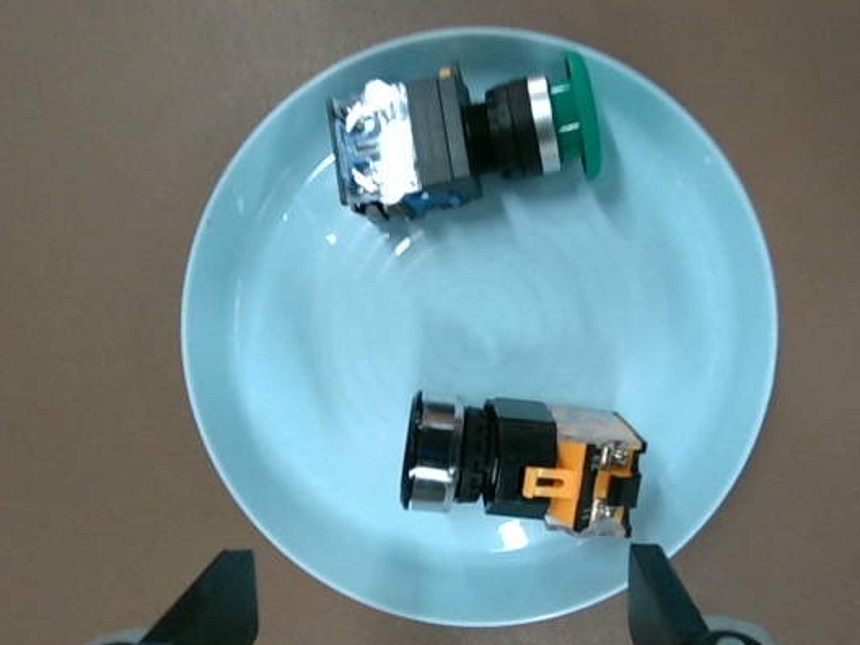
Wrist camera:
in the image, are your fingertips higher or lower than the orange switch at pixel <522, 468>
Lower.
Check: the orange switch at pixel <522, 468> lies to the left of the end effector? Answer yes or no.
No.
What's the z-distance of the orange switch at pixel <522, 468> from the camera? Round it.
7 in.
